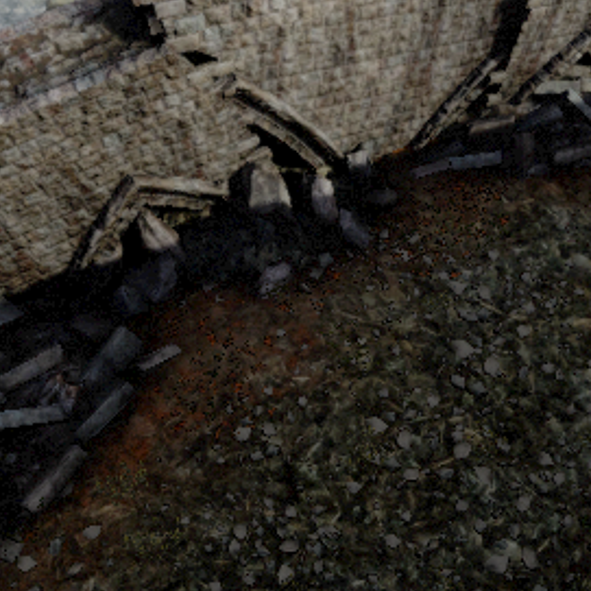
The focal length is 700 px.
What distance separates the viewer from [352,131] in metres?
8.87

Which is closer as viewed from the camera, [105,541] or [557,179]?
[105,541]

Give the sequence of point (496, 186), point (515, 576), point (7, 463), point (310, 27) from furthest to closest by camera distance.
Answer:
point (496, 186) > point (310, 27) > point (7, 463) > point (515, 576)

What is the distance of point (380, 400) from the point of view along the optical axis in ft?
23.9

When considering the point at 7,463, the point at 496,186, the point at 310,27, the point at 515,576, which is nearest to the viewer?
the point at 515,576

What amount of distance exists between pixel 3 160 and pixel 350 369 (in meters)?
3.66

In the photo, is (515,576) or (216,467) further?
(216,467)

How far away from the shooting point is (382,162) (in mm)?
9346

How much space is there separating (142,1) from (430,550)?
18.0ft

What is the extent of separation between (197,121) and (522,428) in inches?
182

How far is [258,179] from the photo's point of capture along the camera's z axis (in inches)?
330

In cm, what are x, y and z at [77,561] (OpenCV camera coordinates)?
(-189, 240, 640)

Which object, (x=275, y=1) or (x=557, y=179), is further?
(x=557, y=179)

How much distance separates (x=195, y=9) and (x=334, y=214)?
252cm

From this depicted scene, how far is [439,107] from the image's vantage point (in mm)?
9279

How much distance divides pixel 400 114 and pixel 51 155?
13.4 ft

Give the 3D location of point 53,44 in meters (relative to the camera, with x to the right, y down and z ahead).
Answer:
(-2.03, -2.14, 7.12)

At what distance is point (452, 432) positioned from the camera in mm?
7032

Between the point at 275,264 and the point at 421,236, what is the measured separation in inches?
71.6

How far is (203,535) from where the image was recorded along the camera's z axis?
21.3 feet

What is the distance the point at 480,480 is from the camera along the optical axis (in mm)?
6709

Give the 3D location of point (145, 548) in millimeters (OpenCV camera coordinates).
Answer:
(-1326, 2325, 6434)

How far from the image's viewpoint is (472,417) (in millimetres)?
7170
